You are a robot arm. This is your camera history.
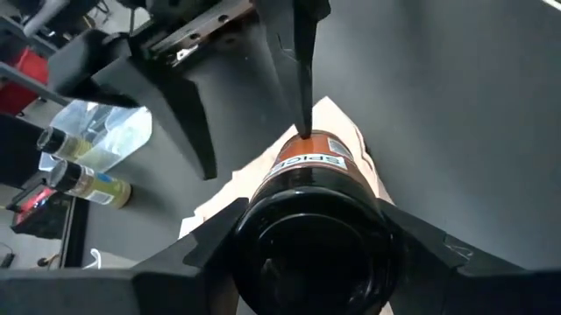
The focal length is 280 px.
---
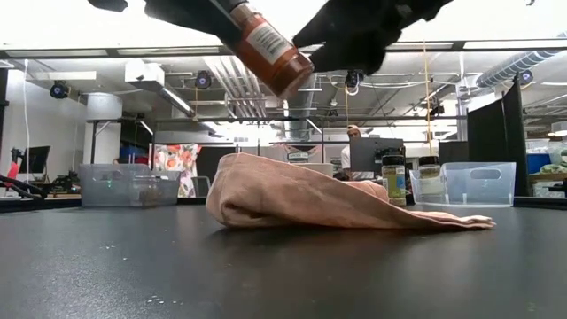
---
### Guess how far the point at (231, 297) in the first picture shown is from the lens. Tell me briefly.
8.0 cm.

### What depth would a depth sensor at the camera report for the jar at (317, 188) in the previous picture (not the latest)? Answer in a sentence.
The jar at (317, 188) in the previous picture (not the latest) sits about 6.9 cm away.

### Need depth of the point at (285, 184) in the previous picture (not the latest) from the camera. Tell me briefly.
Approximately 7.5 cm.

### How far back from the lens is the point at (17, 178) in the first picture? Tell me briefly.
Approximately 265.0 cm.

